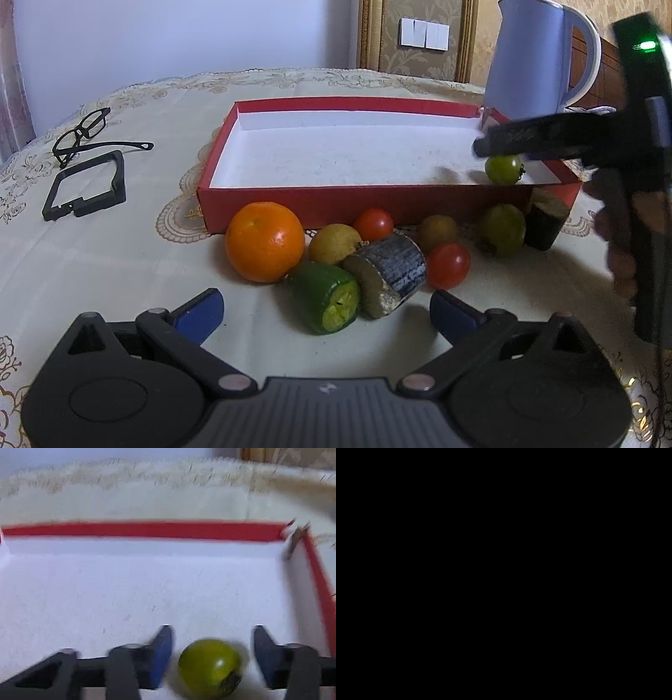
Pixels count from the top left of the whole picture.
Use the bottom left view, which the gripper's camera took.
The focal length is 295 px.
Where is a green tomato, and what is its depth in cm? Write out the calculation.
Pixel: (210, 668)
Opposite edges: (180, 681), (241, 656)
Span in the image = sqrt((241 - 180)^2 + (681 - 656)^2) = 66 px
True span: about 3.3 cm
Distance from the camera = focal length * true span / span in the image = 295 * 3.3 / 66 = 14.8 cm
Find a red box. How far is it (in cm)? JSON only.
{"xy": [147, 529], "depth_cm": 25.9}
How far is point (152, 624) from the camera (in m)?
0.197
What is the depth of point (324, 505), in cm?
37.9
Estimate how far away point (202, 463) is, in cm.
55.8
